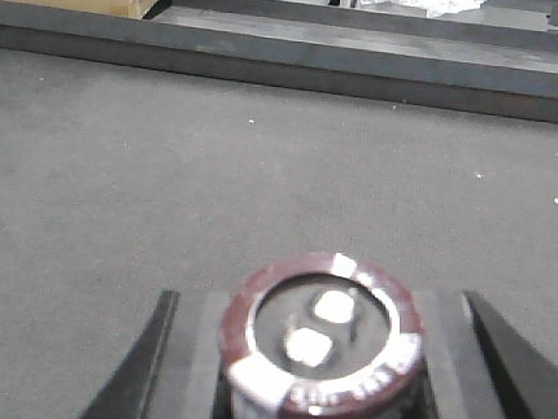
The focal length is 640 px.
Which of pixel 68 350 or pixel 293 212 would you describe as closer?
pixel 68 350

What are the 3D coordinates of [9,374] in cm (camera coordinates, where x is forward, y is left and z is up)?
(52.3, 20.6, -12.6)

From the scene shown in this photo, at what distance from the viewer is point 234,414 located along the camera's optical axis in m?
0.090

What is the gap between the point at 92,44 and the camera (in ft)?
3.149

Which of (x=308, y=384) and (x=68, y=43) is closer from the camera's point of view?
(x=308, y=384)

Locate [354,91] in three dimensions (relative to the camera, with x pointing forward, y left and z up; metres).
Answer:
(0.926, -0.111, 0.173)

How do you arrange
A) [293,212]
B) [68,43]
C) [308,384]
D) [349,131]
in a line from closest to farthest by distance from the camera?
[308,384] < [293,212] < [349,131] < [68,43]

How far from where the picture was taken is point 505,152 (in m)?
0.826

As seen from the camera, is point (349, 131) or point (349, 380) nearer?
point (349, 380)

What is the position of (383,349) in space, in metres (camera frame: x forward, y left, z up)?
(0.091, -0.015, -0.020)

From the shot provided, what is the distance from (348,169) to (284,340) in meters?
0.693

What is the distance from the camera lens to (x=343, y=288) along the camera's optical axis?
99mm

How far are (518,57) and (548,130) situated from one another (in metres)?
0.256

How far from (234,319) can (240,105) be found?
0.816 m

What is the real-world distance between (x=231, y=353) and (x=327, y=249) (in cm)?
56.8

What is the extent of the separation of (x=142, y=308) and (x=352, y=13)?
751 millimetres

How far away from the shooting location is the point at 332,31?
113.3cm

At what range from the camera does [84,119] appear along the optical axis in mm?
840

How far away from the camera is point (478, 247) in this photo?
2.195ft

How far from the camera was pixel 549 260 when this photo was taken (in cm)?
65.8

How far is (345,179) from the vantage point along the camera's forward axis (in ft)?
2.490

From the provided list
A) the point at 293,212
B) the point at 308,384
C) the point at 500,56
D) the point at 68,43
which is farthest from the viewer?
the point at 500,56

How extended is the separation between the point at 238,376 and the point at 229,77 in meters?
0.893
